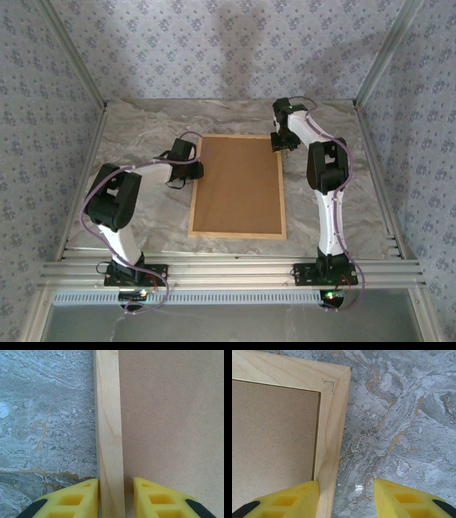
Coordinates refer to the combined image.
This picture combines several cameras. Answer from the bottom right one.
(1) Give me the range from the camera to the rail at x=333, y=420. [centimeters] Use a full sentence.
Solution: Along the camera's viewing axis, the rail at x=333, y=420 is 8.7 centimeters out.
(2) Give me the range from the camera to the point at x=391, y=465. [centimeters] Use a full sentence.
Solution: Along the camera's viewing axis, the point at x=391, y=465 is 10.9 centimeters out.
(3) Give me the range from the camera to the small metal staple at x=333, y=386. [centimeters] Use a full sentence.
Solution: Along the camera's viewing axis, the small metal staple at x=333, y=386 is 8.2 centimeters out.
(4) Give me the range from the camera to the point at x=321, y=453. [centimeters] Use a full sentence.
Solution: Along the camera's viewing axis, the point at x=321, y=453 is 9.3 centimeters out.
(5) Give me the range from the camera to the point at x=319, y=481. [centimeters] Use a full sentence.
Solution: Along the camera's viewing axis, the point at x=319, y=481 is 9.8 centimeters out.
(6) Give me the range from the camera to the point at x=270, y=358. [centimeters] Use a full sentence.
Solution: Along the camera's viewing axis, the point at x=270, y=358 is 7.5 centimeters out.
